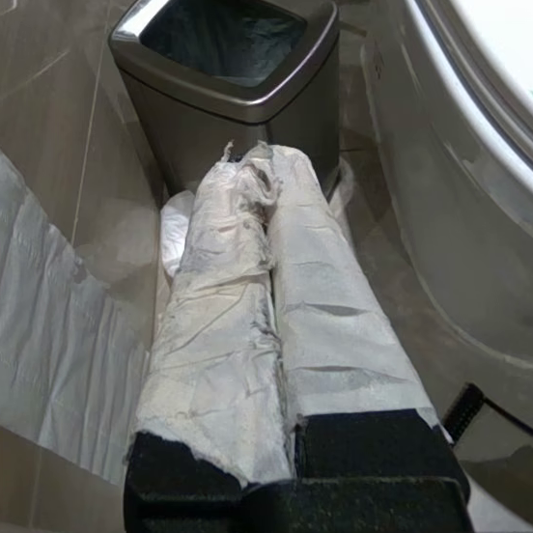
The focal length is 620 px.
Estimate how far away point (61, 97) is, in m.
0.58
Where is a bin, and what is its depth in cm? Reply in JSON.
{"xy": [223, 41], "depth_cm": 77.7}
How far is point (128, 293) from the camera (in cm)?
73.8
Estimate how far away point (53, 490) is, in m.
0.50
